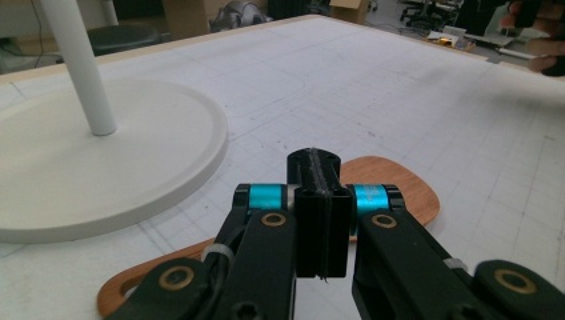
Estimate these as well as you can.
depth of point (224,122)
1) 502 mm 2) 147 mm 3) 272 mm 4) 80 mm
3
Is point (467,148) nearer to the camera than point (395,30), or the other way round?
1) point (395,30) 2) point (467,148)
2
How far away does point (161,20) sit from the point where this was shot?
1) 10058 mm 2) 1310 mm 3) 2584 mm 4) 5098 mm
3
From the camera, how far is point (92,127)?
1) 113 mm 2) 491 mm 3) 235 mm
3
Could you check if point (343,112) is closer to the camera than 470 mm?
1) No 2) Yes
2
